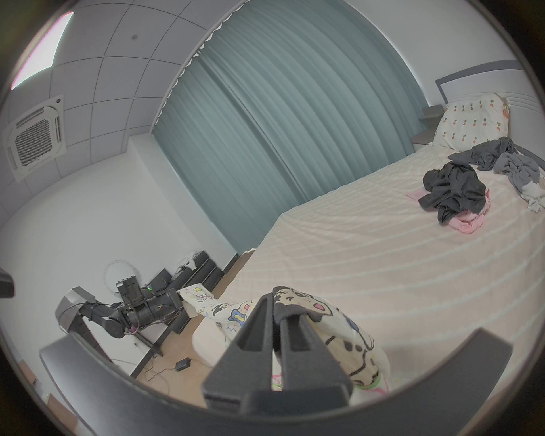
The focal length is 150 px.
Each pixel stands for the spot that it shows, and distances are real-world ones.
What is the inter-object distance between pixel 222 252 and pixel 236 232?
0.447m

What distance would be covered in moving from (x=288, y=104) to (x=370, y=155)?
967 mm

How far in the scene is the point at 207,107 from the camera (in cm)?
151.3

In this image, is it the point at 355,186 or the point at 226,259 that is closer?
the point at 355,186

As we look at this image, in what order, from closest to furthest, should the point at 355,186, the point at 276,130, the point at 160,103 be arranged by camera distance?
1. the point at 355,186
2. the point at 276,130
3. the point at 160,103

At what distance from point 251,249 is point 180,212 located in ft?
4.404

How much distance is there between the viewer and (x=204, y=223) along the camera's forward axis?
2.376m

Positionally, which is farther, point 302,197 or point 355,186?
point 302,197

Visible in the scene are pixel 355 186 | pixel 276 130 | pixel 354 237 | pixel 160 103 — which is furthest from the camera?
pixel 160 103

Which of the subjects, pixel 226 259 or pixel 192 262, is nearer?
pixel 192 262

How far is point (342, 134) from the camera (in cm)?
122.5

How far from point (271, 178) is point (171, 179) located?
5.781 ft

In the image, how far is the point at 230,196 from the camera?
206.9 centimetres

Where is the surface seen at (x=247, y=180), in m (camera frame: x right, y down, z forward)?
(-0.321, -0.484, 1.846)

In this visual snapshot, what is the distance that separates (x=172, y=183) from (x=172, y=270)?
141.6cm

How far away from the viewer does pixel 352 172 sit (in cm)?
136.2

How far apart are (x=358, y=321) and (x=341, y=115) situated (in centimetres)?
156.2

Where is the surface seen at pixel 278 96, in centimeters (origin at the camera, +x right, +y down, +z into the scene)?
(6.5, -124.7, 123.4)

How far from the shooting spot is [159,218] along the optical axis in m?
2.016

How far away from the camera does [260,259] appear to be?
1.053m

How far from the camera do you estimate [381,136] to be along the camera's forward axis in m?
1.089

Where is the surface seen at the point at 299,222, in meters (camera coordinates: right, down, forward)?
(0.225, 0.032, 1.182)

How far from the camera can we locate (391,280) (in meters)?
0.342
